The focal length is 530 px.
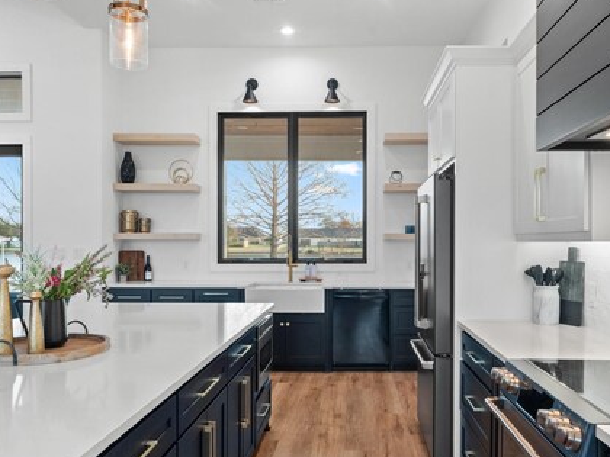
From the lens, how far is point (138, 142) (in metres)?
5.73

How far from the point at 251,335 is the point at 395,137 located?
10.3 ft

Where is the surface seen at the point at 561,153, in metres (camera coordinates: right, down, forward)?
(1.10, -0.32, 2.23)

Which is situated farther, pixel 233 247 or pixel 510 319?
pixel 233 247

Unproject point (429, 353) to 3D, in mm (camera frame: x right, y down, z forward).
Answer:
(727, 730, 3044)

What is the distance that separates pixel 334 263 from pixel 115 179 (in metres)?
2.46

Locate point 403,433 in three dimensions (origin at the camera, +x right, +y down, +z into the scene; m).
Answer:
(0.66, 1.38, 3.50)

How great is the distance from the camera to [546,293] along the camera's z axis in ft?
9.01

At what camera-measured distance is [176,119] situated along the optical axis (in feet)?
19.3

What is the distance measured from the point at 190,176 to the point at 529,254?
392cm

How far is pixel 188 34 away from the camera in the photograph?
5492 millimetres

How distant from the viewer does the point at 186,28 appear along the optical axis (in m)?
5.34

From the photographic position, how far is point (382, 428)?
3.59 metres

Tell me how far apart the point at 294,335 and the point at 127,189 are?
2.28 metres

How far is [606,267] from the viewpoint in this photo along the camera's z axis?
8.28ft

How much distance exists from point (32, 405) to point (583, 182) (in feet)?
6.49

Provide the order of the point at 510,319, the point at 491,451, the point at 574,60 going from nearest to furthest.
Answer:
the point at 574,60
the point at 491,451
the point at 510,319

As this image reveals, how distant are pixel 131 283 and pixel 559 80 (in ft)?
15.4

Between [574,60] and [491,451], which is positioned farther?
[491,451]

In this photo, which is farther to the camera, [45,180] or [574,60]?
[45,180]

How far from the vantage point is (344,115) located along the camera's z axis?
5.79 meters

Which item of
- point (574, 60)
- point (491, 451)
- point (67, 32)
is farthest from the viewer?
point (67, 32)

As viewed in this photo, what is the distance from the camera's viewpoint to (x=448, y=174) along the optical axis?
10.0ft
